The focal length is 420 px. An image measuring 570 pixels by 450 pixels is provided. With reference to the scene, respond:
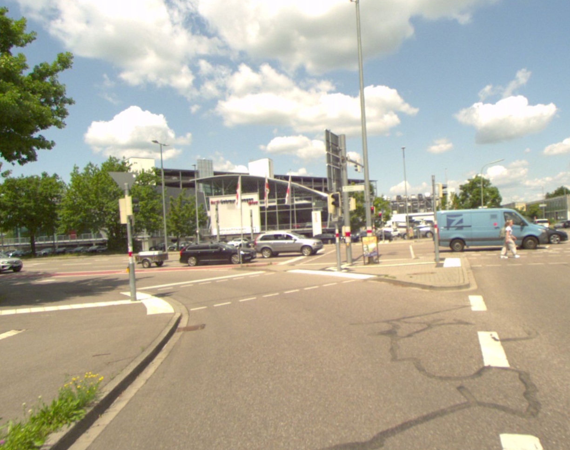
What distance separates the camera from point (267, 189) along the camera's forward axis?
165 feet

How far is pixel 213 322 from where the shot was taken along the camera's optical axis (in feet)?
30.0

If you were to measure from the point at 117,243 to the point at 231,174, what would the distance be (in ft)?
71.1

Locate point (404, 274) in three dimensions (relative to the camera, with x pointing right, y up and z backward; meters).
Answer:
(4.35, -1.77, -14.73)

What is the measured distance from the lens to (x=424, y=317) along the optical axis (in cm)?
743

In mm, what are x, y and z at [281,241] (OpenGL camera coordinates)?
(-31, -1195, -29106)

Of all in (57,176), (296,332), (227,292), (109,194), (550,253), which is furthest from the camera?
(57,176)

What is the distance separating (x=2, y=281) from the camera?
2734cm

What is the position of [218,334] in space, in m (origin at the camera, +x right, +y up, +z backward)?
(-1.15, -2.00, -7.74)

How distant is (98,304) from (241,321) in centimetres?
660

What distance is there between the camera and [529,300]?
8.14 meters

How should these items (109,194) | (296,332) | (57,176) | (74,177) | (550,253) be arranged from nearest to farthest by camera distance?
(296,332) → (550,253) → (74,177) → (109,194) → (57,176)

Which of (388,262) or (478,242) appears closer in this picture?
(388,262)

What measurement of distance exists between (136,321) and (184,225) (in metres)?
43.2

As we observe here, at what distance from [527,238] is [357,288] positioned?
1376cm

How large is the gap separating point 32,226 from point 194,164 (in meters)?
25.0

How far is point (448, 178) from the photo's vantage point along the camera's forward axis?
53.2 meters

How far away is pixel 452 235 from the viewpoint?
22110mm

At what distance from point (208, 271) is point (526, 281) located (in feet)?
55.1

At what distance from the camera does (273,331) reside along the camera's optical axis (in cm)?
756

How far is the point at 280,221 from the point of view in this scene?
72286mm

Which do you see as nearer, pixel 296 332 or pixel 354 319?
pixel 296 332

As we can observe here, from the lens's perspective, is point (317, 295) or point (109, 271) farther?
point (109, 271)
